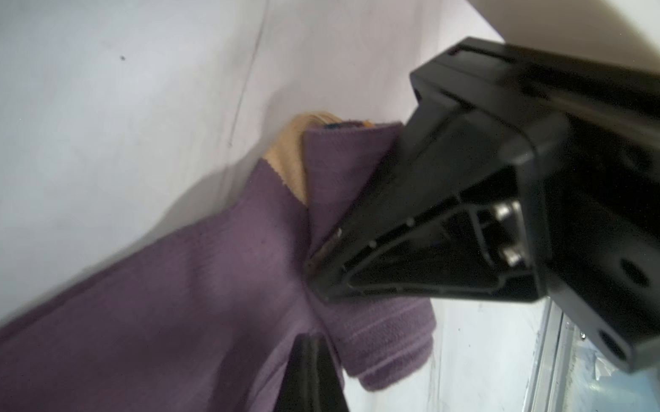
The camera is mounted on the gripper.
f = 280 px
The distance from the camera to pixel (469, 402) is 8 in.
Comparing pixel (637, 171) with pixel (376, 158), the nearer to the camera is pixel (637, 171).
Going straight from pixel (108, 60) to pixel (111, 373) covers 4 in.
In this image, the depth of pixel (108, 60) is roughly 3 in.
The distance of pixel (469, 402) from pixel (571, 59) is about 8 in.
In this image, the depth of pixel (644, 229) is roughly 3 in.
